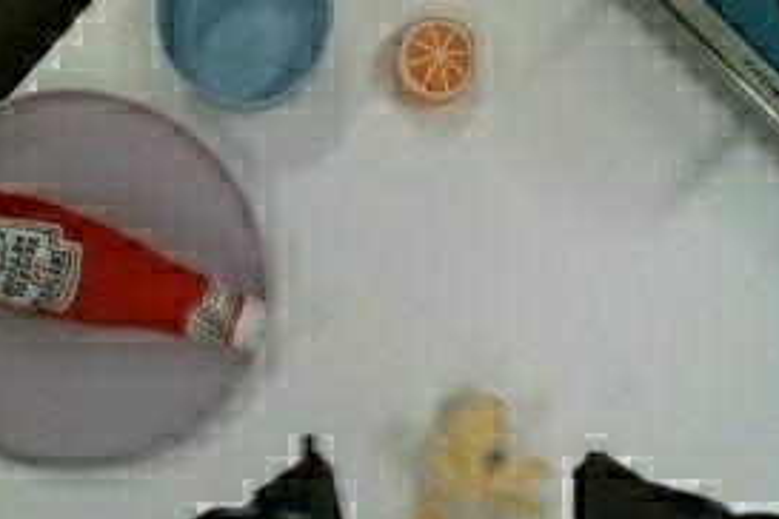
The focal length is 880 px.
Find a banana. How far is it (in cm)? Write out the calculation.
Location: (469, 477)
Opposite edges: (417, 473), (549, 512)
Apparent size = √((549 - 417)² + (512 - 473)²) = 138 px
Actual size ≈ 9.2 cm
Distance from the camera = focal length · actual size / apparent size = 880 · 9.2 / 138 = 58.7 cm
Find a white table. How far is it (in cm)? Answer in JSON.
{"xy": [555, 258], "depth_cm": 59.4}
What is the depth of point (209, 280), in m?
0.562
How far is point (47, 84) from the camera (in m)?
0.587
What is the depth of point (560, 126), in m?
0.596
